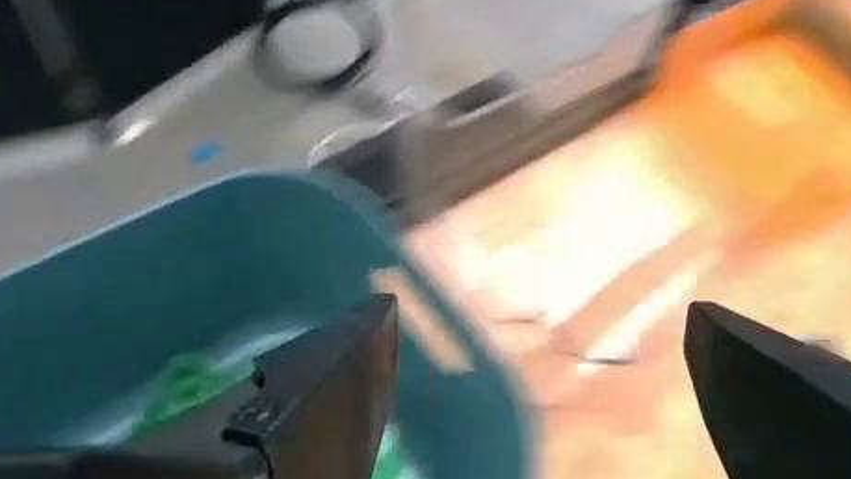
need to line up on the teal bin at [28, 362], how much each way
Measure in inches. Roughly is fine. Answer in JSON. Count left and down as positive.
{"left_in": 8, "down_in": 3}
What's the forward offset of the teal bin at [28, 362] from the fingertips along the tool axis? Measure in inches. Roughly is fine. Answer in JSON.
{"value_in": 5}
